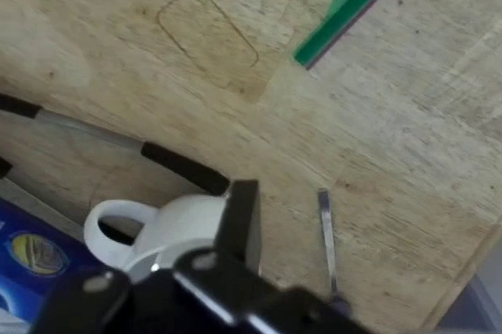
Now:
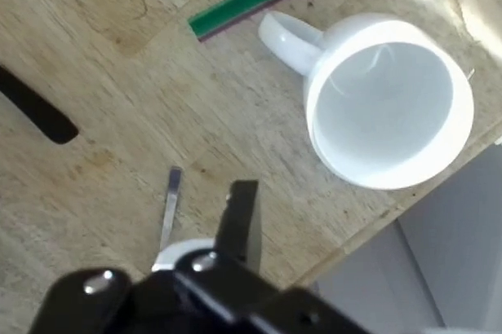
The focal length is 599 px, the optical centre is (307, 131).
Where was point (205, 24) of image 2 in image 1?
[310, 51]
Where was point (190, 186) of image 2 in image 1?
[339, 203]
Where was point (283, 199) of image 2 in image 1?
[428, 191]
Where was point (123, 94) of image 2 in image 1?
[258, 136]
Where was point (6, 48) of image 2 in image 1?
[152, 126]
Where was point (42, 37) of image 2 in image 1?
[178, 107]
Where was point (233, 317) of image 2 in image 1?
on the gripper
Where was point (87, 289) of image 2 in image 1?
on the gripper
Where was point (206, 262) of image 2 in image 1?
on the gripper
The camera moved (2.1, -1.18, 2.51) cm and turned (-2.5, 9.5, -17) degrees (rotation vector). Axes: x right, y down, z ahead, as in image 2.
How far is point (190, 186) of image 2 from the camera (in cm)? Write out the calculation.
Match in image 1: (339, 203)
Lens distortion: small
Corrected for the turn = (339, 203) rotated by (2.5, -9.5, 17) degrees = (222, 169)
Parallax in x = 222 − 190 = 32 px
Pixels from centre = 222 − 307 = -85 px
Depth = (focal length × move right − pixels from centre × move ahead) / parallax = (599 × 2.1 − (-85) × 2.51) / 32 = (1257.9 − (-213.35)) / 32 = 1471.25 / 32 = 46.0 cm
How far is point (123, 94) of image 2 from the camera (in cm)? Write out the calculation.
Match in image 1: (258, 136)
Lens distortion: small
Corrected for the turn = (258, 136) rotated by (2.5, -9.5, 17) degrees = (162, 80)
Parallax in x = 162 − 123 = 39 px
Pixels from centre = 162 − 307 = -145 px
Depth = (focal length × move right − pixels from centre × move ahead) / parallax = (599 × 2.1 − (-145) × 2.51) / 39 = (1257.9 − (-363.95)) / 39 = 1621.85 / 39 = 41.6 cm
